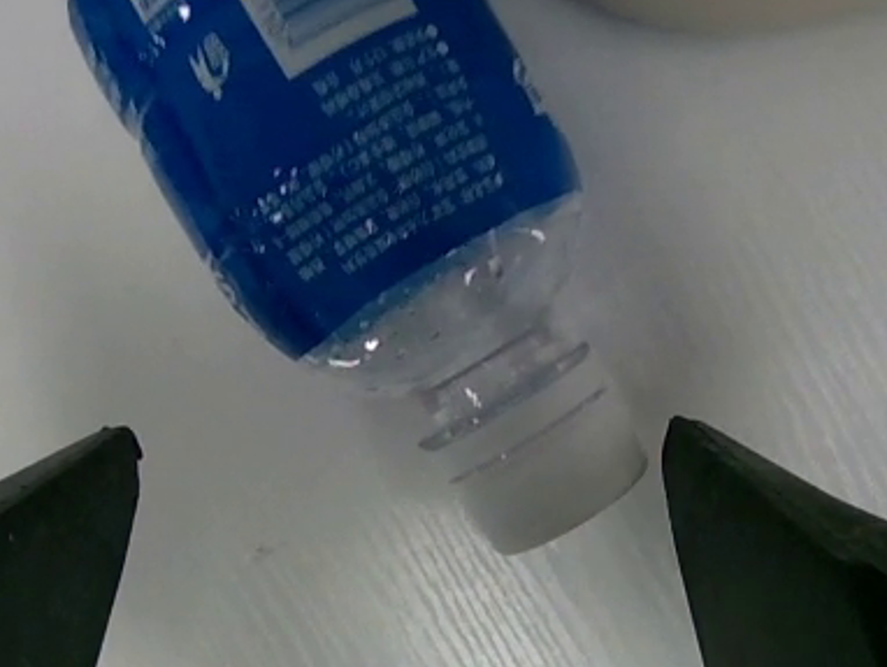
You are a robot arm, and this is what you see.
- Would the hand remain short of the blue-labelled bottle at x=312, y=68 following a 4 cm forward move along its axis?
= No.
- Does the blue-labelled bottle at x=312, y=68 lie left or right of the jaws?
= left
